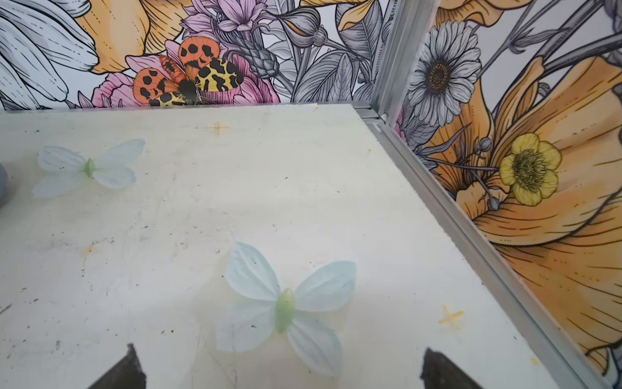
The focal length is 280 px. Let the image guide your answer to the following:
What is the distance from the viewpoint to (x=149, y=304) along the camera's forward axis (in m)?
0.185

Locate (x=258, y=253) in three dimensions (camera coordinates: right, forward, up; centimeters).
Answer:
(-4.4, 23.0, -4.6)

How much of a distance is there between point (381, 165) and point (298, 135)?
4.23 inches

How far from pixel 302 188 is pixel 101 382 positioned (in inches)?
9.32

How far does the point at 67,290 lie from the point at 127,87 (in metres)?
0.293

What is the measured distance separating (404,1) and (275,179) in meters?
0.304

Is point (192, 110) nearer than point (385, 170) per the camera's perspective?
No

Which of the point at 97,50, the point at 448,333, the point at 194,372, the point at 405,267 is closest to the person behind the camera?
the point at 194,372

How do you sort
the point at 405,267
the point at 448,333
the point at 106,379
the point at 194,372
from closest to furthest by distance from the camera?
the point at 106,379 → the point at 194,372 → the point at 448,333 → the point at 405,267

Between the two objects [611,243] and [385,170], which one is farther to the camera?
[385,170]

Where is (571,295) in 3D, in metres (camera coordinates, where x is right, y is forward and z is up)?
(0.232, 0.277, -0.086)

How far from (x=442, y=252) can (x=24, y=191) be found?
0.383 m

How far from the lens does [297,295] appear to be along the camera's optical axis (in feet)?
0.689

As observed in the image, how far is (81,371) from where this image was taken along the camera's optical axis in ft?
0.492

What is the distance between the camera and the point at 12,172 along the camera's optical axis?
250mm

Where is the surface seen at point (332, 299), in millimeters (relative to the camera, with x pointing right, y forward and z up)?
(15, 213, -74)

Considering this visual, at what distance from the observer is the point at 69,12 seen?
30.9cm

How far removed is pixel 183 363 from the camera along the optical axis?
0.536 feet

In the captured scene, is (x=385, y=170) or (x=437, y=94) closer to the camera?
(x=385, y=170)

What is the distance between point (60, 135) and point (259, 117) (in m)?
0.232

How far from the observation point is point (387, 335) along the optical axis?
0.657 ft

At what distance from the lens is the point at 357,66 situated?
465 millimetres

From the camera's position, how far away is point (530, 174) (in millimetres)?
306
